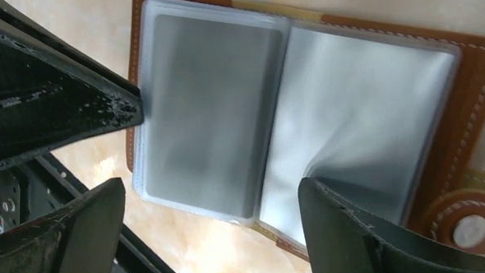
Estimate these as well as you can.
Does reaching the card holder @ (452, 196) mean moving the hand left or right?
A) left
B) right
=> B
